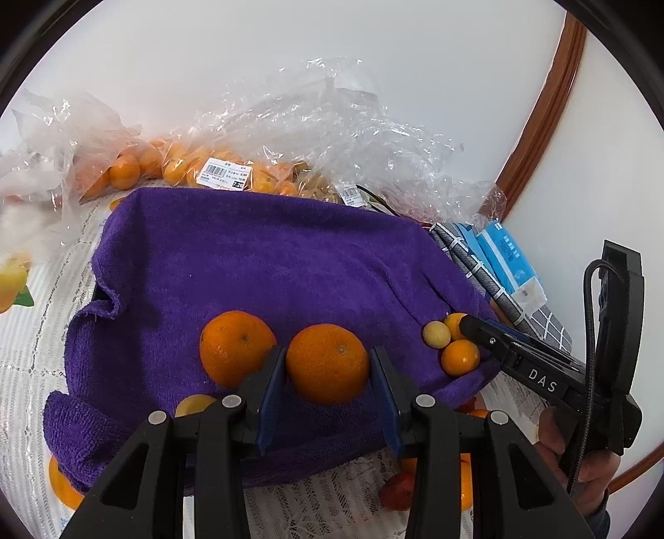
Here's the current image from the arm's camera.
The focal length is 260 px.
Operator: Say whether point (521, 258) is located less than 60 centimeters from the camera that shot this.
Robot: yes
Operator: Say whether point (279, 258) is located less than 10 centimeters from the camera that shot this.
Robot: no
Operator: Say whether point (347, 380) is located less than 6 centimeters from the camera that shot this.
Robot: no
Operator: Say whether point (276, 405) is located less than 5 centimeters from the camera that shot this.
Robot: no
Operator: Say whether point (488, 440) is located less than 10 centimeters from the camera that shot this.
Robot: yes
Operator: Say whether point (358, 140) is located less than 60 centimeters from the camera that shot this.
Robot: yes
